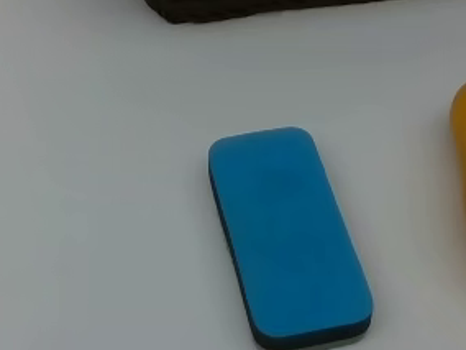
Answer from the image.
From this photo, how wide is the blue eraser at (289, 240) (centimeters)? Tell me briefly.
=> Something like 5.0 centimetres.
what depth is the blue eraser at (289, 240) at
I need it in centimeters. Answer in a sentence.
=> The camera is 41.6 centimetres from the blue eraser at (289, 240).
